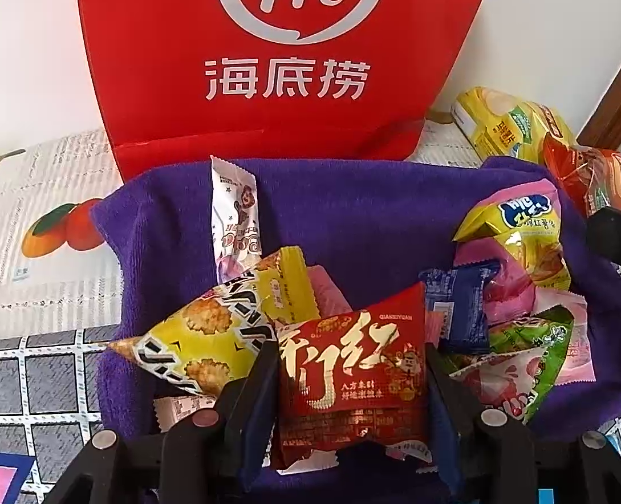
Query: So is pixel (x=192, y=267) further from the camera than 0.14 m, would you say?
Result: Yes
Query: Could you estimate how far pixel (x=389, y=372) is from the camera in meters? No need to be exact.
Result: 0.09
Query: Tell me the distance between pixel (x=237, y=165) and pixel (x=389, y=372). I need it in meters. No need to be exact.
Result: 0.17
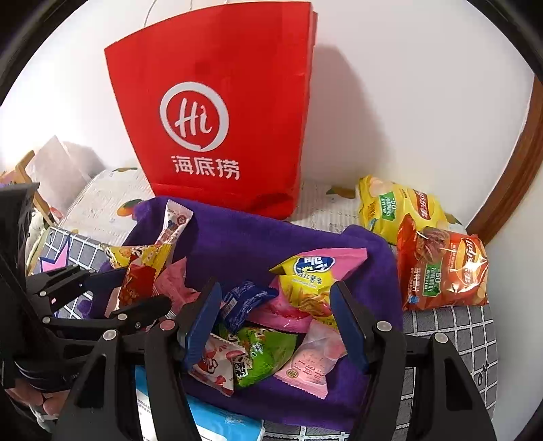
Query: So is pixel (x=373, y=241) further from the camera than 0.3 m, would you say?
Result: No
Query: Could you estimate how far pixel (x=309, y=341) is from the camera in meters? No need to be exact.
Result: 0.19
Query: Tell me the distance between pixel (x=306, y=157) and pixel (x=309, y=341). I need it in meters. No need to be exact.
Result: 0.28
